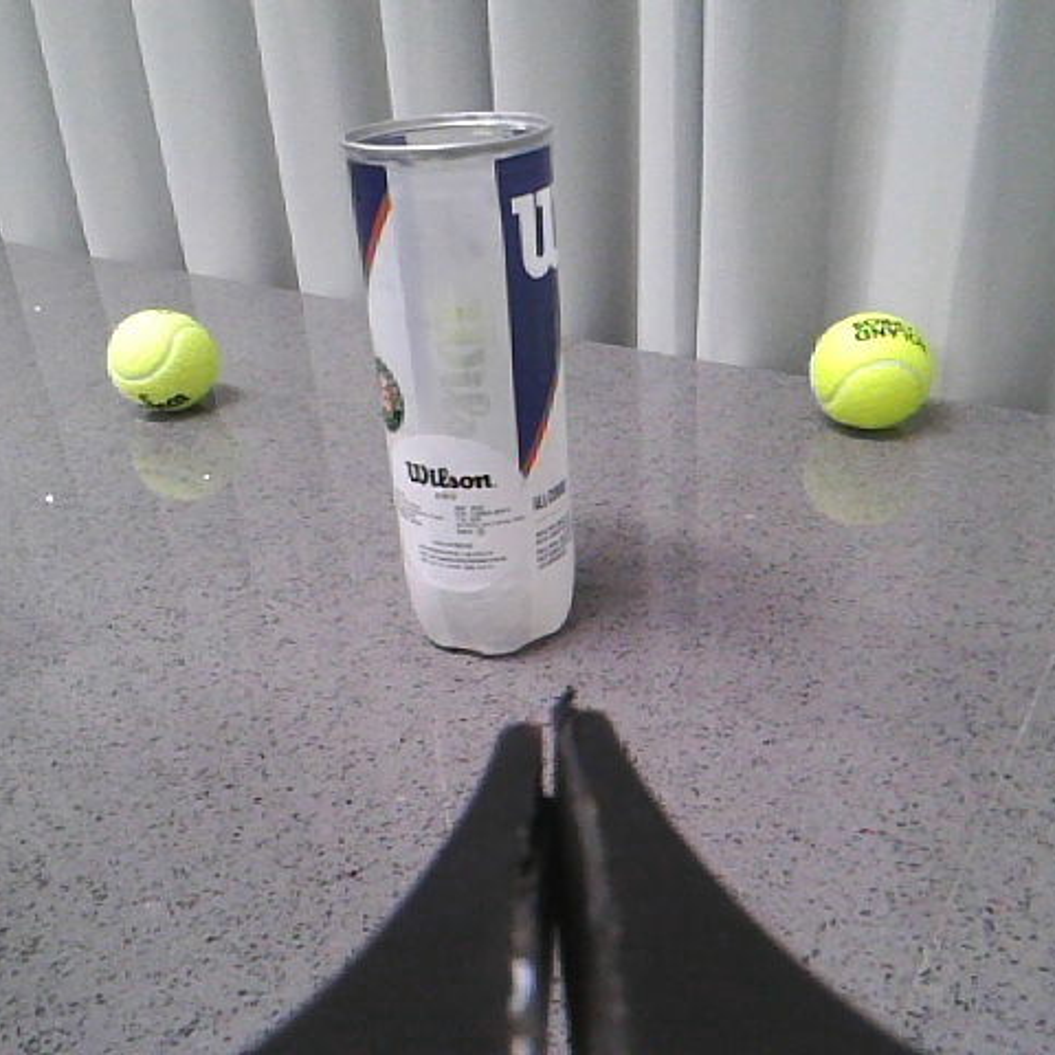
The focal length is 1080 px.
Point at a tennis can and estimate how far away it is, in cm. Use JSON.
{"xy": [451, 187], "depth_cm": 35.8}
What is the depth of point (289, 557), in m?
0.54
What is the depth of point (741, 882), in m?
0.34
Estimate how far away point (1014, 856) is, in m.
0.34
